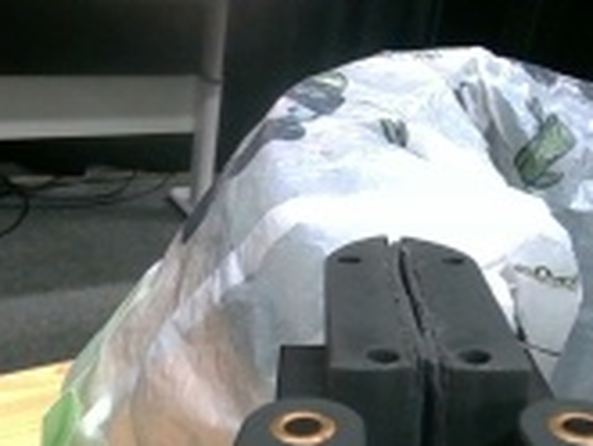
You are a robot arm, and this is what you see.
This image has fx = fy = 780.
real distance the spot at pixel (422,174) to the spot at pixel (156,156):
2.14 m
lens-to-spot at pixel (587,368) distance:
0.29 m
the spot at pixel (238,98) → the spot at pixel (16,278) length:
0.73 m
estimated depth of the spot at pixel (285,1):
1.98 m
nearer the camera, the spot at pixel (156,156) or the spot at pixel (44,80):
the spot at pixel (44,80)
